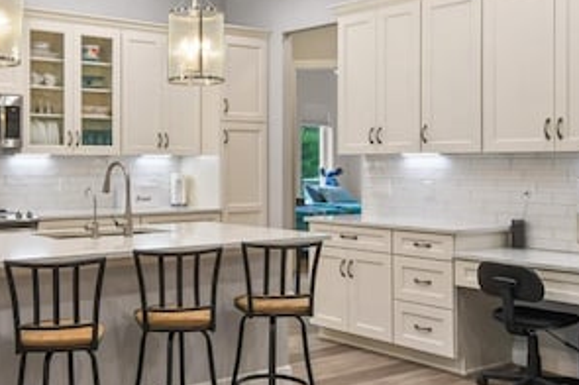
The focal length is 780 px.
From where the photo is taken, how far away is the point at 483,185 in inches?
230

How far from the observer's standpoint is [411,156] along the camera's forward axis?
631 cm

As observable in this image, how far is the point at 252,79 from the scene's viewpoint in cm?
736

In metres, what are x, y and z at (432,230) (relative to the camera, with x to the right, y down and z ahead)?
(0.92, 0.25, 5.35)

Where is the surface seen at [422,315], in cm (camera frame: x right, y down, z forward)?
(87, 82, 547)

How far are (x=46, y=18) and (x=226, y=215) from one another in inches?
95.3

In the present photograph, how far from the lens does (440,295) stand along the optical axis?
5.37 metres

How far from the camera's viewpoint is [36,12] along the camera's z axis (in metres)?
6.05

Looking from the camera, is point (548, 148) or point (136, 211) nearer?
point (548, 148)

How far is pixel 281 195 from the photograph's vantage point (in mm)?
7514

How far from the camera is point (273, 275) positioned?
17.2ft

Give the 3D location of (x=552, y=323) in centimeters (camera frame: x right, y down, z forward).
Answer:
(148, 74, 478)

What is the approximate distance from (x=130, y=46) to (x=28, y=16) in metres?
0.99

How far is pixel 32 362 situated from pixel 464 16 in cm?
366

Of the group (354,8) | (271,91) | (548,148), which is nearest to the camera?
(548,148)

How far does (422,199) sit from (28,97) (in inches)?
127

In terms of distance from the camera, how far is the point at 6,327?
3565mm

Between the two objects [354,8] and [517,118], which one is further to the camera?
[354,8]

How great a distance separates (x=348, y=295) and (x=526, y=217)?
1.36 m

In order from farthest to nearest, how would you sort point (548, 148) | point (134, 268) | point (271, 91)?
1. point (271, 91)
2. point (548, 148)
3. point (134, 268)

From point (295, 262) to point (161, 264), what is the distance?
1319 mm

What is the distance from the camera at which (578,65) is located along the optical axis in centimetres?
492

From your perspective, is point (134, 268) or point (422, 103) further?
point (422, 103)
